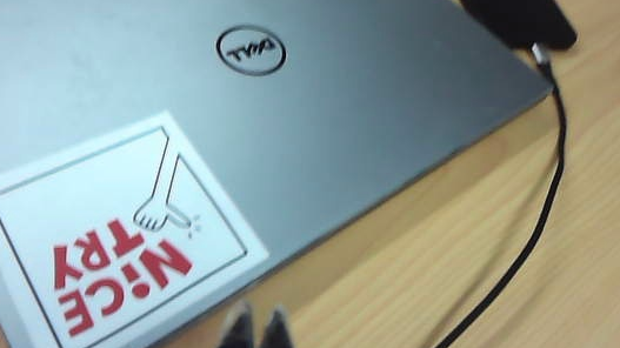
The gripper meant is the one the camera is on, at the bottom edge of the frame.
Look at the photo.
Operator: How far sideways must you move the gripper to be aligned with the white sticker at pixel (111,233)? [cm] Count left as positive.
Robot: 7.4
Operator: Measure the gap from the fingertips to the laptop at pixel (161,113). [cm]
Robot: 18.6
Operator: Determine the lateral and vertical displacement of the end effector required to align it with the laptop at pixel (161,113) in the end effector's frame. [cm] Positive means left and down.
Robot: 6.6, 4.7
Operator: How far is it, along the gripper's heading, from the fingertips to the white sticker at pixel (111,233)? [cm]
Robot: 10.4
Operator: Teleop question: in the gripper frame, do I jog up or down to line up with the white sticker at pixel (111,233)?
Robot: down
